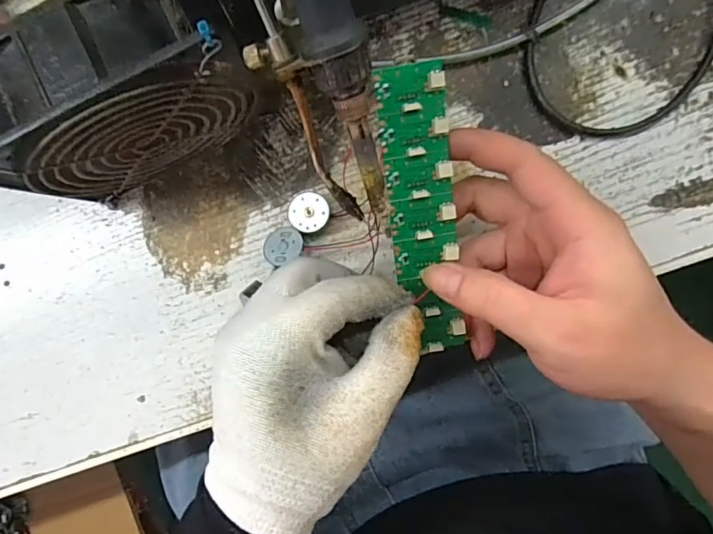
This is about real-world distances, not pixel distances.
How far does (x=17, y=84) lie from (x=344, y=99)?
0.413ft

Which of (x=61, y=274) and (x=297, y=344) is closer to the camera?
(x=297, y=344)

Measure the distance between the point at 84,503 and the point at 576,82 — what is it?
21.91 inches

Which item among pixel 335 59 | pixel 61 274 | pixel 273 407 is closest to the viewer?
pixel 335 59

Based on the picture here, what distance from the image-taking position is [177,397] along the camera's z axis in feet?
0.951

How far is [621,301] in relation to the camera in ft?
0.685

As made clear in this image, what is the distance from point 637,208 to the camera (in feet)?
0.953

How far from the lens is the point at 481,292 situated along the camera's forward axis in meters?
0.216

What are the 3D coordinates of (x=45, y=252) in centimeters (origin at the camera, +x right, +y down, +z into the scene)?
(-19.5, -0.9, 28.4)

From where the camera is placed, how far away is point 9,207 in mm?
282

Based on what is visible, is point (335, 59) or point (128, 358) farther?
point (128, 358)

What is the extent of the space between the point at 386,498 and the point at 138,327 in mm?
244

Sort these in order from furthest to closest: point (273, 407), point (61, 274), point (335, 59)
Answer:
point (61, 274), point (273, 407), point (335, 59)

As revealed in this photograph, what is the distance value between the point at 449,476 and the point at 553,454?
3.10 inches

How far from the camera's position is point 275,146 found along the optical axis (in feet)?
0.943

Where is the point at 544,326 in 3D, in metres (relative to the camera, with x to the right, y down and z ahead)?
(0.075, 0.024, 0.210)

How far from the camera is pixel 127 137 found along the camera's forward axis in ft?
0.683

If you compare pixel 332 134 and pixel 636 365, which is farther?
pixel 332 134

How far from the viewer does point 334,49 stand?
0.521 ft

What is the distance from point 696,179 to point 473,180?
0.131 m

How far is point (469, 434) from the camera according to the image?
38.2 cm

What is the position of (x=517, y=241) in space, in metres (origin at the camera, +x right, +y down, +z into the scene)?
(0.078, -0.013, 0.251)

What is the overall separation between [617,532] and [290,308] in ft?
1.027
